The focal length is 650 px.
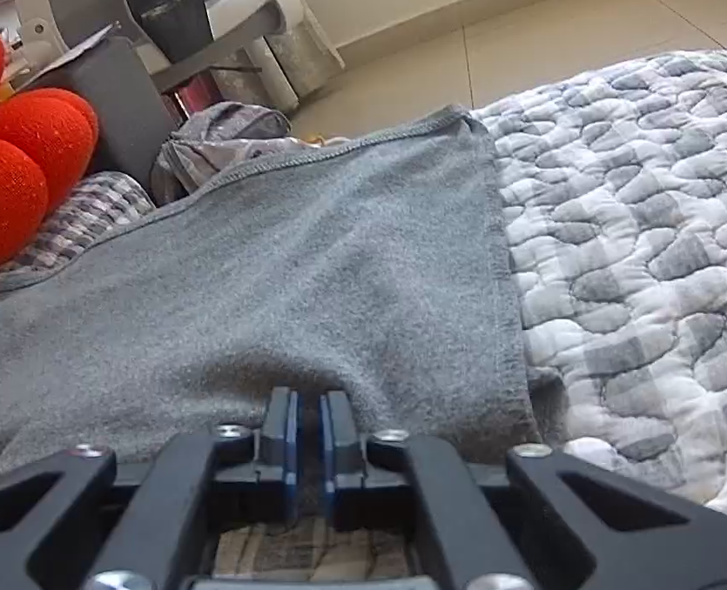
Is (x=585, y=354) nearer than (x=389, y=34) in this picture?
Yes

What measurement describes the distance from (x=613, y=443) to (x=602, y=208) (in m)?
0.103

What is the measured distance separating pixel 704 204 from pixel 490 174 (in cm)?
9.6

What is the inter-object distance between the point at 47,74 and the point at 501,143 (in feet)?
2.257

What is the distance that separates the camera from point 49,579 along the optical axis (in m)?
0.061

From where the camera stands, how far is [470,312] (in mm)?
191

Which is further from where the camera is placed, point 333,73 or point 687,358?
point 333,73

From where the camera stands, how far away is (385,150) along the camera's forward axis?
314mm

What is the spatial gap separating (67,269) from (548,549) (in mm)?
382

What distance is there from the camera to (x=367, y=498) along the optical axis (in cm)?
9.0

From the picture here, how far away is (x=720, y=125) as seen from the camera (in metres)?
0.227

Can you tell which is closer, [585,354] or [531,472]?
[531,472]

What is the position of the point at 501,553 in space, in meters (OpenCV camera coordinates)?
(0.015, 0.028, 0.064)

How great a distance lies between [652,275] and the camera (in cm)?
18.3

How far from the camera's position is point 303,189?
0.319 m

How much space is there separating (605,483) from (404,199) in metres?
0.199

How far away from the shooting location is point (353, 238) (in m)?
0.239

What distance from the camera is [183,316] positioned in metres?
0.268

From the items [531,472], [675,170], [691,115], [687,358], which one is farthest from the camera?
[691,115]

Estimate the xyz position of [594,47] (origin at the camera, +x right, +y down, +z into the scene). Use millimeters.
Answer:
(600, -617, 1494)

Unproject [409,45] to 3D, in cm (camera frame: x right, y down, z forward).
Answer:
(16.6, -84.2, 208.4)

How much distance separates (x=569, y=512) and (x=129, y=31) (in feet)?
3.523

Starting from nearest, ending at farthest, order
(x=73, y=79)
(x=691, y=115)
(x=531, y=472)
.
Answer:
1. (x=531, y=472)
2. (x=691, y=115)
3. (x=73, y=79)
